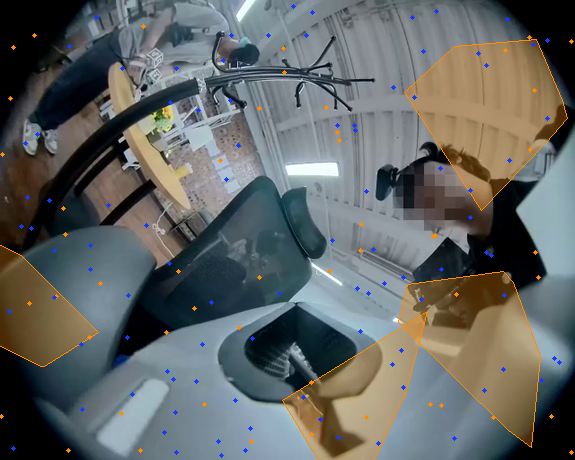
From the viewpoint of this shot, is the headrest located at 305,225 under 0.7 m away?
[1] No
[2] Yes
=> [2]
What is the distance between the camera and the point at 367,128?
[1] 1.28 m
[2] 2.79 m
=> [1]
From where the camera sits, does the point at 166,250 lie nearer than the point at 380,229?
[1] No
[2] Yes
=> [2]
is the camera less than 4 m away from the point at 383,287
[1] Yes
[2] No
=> [1]
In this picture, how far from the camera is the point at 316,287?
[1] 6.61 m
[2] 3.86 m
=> [2]
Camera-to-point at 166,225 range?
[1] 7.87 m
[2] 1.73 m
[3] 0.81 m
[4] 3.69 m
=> [2]
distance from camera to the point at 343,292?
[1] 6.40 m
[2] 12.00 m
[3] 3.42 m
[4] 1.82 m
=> [3]
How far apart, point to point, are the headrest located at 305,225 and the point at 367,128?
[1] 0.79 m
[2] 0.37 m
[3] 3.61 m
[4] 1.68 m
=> [4]
